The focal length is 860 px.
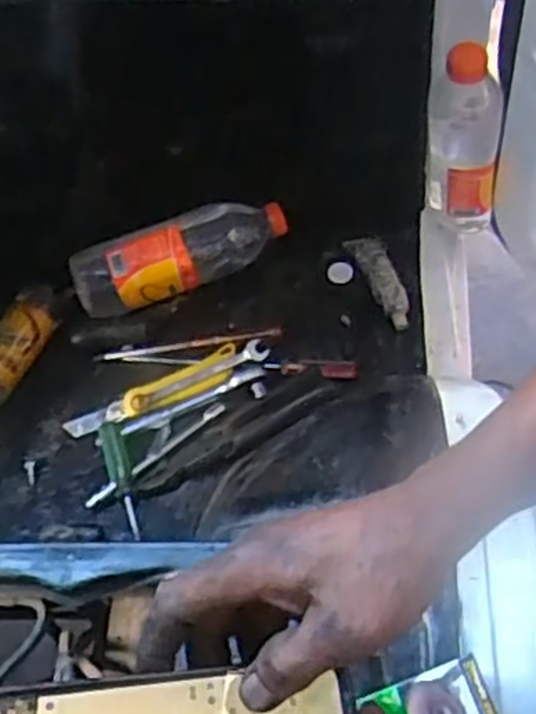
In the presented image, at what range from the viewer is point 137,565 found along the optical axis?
630mm

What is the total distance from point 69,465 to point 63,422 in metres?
0.057

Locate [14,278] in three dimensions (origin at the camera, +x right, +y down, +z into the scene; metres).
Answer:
(-0.283, -0.089, 0.990)

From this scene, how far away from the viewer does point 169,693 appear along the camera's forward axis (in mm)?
392

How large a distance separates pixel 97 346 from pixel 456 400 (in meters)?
0.405

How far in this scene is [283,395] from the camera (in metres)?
0.870

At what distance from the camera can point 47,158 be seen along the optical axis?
93.5cm

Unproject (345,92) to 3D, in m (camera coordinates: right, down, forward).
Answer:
(0.083, -0.282, 0.897)

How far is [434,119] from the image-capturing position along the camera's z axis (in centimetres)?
89.9

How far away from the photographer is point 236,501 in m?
0.704

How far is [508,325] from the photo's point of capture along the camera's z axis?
1.606m

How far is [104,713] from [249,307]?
2.102 feet

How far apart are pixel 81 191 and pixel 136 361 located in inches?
7.92

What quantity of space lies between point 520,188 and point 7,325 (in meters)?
0.576

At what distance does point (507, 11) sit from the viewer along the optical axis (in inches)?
31.40

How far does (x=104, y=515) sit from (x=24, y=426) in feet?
0.477

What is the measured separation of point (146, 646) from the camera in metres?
0.400

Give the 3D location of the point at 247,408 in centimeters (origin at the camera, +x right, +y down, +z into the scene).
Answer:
(-2.0, 5.2, 87.3)
